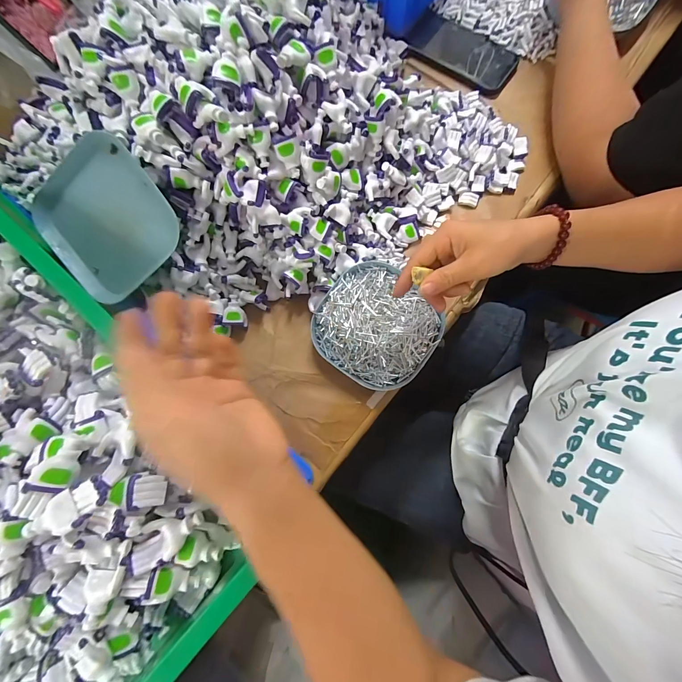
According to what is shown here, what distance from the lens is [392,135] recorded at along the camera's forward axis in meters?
0.392

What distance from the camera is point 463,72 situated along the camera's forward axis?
1.569 ft

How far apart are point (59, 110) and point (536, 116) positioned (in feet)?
2.125

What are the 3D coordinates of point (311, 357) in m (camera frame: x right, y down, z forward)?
(-0.038, 0.022, 0.408)

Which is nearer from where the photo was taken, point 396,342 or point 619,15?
point 396,342

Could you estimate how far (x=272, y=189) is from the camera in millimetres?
366

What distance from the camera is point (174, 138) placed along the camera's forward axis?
32.6 centimetres

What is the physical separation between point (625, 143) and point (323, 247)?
35.8 centimetres

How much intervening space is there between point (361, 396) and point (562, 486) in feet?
0.761

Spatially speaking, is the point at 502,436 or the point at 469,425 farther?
the point at 469,425

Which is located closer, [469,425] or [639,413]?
[639,413]

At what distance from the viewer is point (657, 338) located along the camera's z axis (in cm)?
20.0

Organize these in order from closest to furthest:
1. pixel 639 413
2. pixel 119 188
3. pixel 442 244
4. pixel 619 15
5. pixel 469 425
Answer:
pixel 639 413 < pixel 442 244 < pixel 119 188 < pixel 469 425 < pixel 619 15

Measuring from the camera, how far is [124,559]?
248mm

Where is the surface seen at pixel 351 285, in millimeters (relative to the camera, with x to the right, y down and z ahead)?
(13, -67, 382)

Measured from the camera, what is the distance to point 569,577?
178 millimetres

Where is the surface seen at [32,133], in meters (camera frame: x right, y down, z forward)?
(-0.390, -0.262, 0.401)

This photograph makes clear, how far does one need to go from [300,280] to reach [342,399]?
15.7 cm

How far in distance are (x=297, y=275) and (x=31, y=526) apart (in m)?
0.318

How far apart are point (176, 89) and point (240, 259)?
0.566 ft

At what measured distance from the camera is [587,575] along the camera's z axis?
168mm

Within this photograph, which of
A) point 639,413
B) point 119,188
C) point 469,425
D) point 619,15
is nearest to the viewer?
point 639,413

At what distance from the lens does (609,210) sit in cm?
28.6
